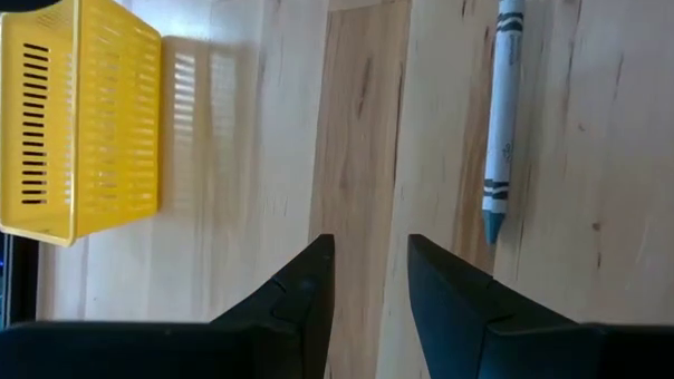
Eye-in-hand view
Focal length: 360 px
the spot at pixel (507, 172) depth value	130 mm
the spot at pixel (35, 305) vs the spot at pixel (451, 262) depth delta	273 mm
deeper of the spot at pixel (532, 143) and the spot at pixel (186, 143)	the spot at pixel (186, 143)
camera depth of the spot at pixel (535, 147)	130 mm
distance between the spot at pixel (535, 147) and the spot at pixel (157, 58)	235 mm
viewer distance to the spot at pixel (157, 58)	243 mm
